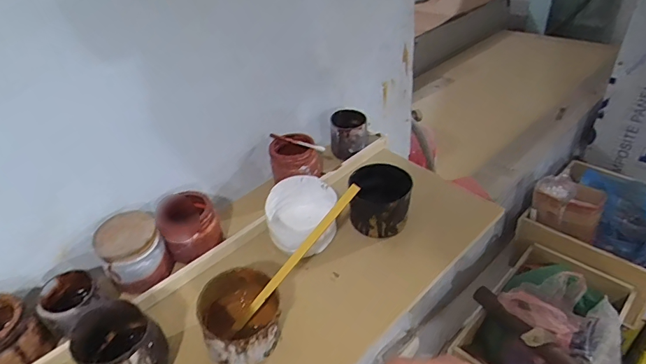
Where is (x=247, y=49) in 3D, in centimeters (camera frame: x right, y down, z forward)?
(-8.5, -15.1, 47.8)

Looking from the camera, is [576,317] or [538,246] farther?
[538,246]

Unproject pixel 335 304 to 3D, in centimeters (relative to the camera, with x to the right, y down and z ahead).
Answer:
(1.2, 12.0, 41.3)

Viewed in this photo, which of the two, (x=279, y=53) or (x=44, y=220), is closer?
(x=44, y=220)

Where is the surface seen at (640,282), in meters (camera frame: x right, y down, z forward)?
(0.835, 0.264, 1.105)

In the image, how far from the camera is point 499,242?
1.293 metres

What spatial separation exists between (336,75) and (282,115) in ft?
0.354

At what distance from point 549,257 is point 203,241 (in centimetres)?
118.1

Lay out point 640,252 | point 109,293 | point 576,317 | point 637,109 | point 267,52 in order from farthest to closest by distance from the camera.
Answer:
point 637,109, point 640,252, point 576,317, point 267,52, point 109,293

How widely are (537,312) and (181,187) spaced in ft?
2.870

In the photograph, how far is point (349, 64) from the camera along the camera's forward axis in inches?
22.92

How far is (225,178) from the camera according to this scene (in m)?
0.498

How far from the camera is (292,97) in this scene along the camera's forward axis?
52.6cm

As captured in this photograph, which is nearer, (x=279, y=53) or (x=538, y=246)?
(x=279, y=53)

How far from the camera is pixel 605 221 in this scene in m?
1.252

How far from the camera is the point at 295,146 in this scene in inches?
19.56

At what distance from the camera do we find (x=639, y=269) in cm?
110.3

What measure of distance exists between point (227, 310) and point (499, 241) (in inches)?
43.87

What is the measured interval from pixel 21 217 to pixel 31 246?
0.028 meters

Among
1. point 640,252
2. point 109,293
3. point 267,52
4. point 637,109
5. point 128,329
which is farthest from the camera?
point 637,109

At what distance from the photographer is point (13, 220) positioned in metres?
0.367

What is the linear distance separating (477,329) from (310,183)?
868mm

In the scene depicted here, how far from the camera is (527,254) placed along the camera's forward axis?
129.8 cm
